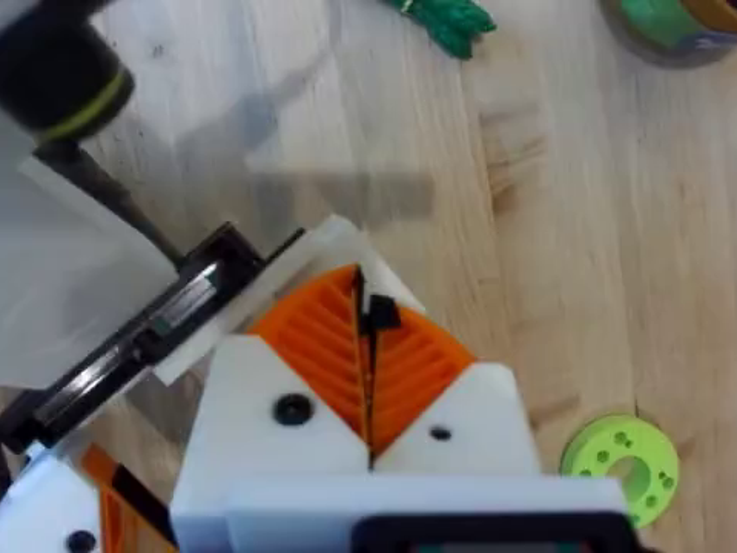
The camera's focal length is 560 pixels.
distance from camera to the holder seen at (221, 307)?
Roughly 0.190 m.
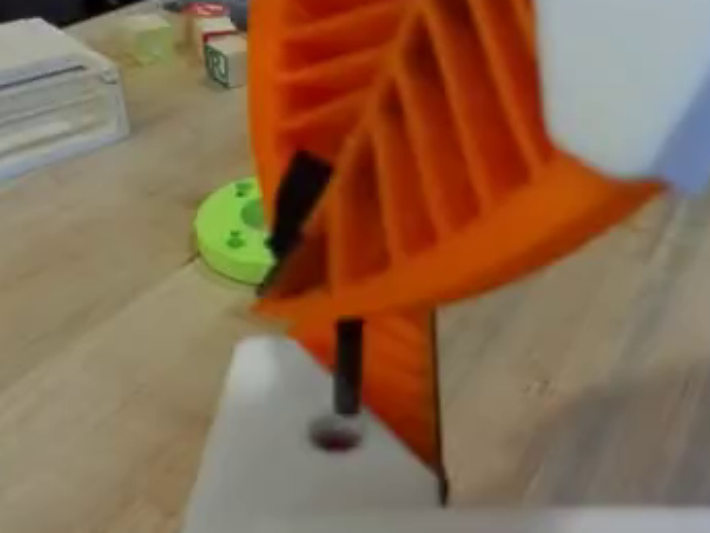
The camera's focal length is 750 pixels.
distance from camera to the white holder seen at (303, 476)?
Roughly 0.102 m.
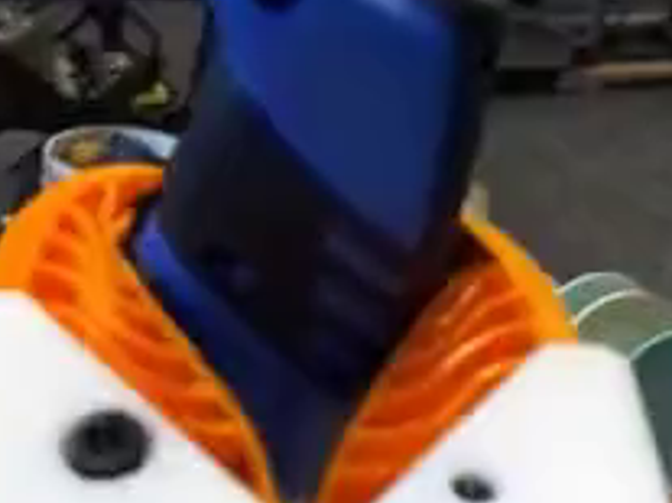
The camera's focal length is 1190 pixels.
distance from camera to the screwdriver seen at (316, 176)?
Roughly 0.168 m.
